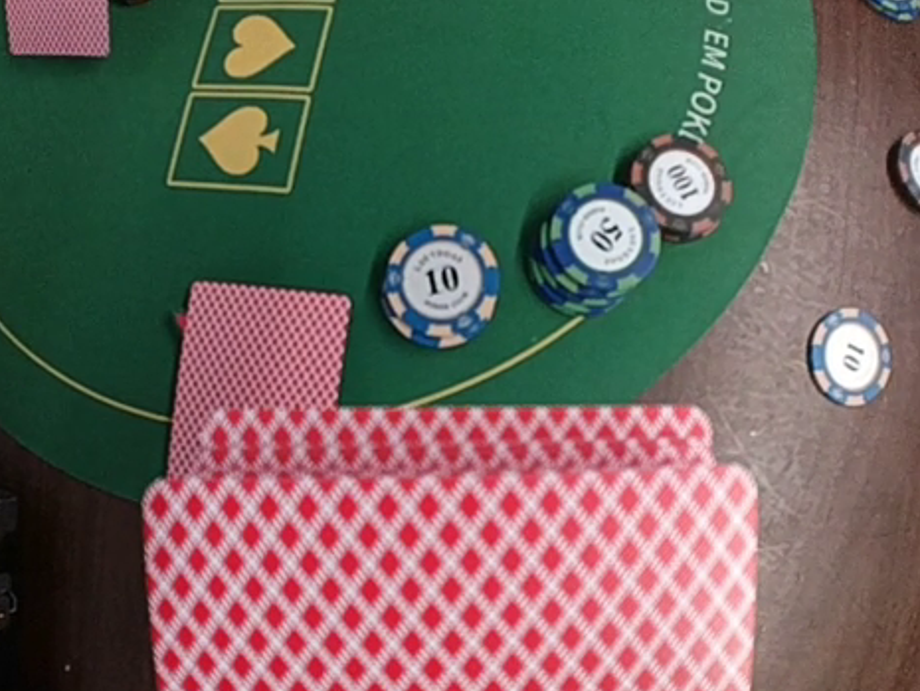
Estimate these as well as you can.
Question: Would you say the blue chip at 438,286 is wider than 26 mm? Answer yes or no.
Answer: yes

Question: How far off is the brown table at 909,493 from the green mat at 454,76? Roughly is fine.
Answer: about 260 mm

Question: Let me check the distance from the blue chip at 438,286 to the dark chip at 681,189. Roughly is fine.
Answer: about 99 mm

